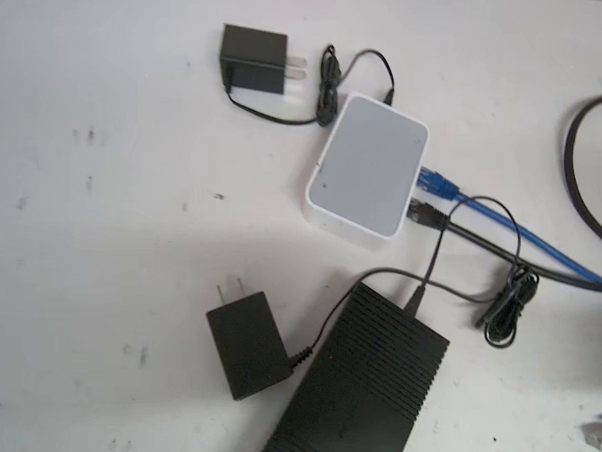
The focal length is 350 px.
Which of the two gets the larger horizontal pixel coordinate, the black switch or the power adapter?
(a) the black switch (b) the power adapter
(a)
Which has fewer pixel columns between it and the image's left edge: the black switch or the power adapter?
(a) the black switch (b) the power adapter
(b)
